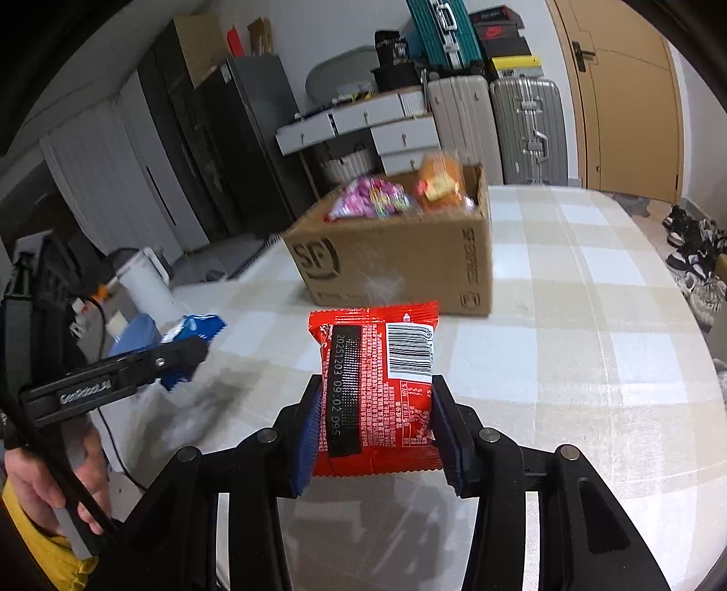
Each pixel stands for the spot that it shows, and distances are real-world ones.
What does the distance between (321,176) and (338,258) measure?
5.939ft

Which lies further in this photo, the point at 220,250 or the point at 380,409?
the point at 220,250

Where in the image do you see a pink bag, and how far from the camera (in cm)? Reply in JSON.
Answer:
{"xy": [370, 198], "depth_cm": 29.8}

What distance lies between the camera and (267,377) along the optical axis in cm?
26.9

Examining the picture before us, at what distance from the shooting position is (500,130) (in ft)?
3.58

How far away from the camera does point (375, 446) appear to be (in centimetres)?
9.7

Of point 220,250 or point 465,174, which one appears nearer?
point 465,174

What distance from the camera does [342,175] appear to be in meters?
1.56

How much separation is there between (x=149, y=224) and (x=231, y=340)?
143.33 inches

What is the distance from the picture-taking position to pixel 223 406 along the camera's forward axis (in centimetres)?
25.3

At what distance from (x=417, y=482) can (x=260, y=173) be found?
6.997ft

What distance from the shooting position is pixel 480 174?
0.818 feet

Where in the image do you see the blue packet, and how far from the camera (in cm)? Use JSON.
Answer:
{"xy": [196, 330], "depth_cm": 18.3}

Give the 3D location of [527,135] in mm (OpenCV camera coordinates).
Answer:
(760, -899, 1038)

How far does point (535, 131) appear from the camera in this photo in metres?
1.00

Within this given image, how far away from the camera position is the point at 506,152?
1164 millimetres

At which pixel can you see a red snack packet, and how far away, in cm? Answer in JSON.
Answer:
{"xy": [380, 387], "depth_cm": 10.5}

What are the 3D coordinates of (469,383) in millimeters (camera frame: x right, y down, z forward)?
(71, 53, 202)

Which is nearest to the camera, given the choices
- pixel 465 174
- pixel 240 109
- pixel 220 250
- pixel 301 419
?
pixel 301 419

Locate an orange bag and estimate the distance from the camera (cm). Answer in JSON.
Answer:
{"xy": [439, 182], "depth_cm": 21.9}

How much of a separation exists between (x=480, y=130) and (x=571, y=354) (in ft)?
4.59
